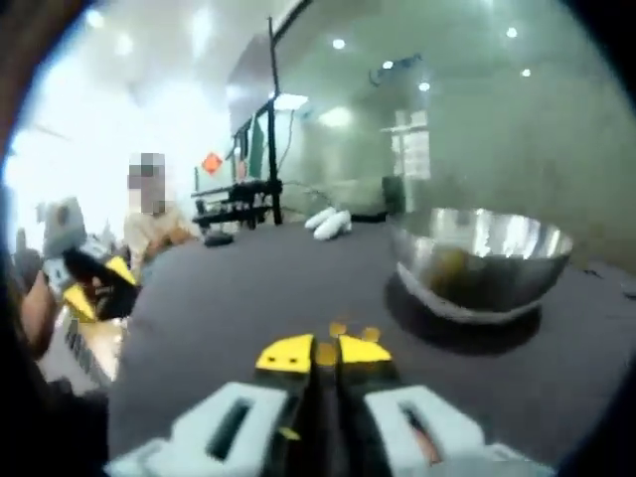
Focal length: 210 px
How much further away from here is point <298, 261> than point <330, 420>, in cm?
approx. 28.1cm
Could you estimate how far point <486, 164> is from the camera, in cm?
approx. 39.4cm
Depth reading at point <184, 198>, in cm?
approx. 263.2cm
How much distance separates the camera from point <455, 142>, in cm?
approx. 45.3cm
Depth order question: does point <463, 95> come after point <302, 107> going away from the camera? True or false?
false
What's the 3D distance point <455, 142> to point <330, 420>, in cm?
approx. 63.4cm
